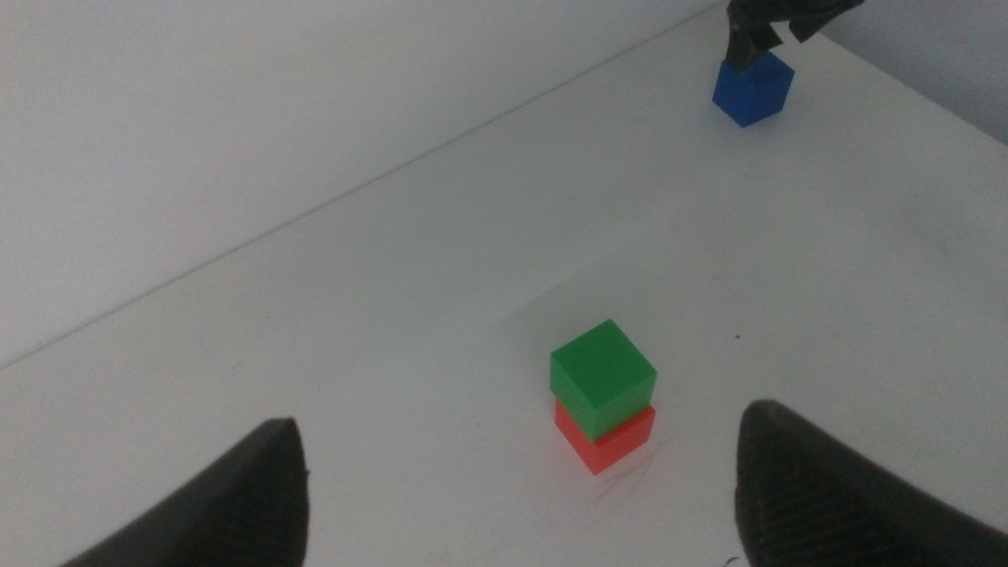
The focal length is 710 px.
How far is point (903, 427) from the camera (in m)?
0.53
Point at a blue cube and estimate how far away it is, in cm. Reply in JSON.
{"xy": [750, 93], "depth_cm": 70.9}
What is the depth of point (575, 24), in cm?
71.8
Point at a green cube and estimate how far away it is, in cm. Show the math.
Position in the image: (604, 375)
Endpoints: (573, 341), (631, 416)
Apparent size = √((631 - 573)² + (416 - 341)²) = 95 px
Real size ≈ 6.5 cm
Distance = focal length × real size / apparent size = 710 × 6.5 / 95 = 48.6 cm
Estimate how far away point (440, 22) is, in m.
0.63
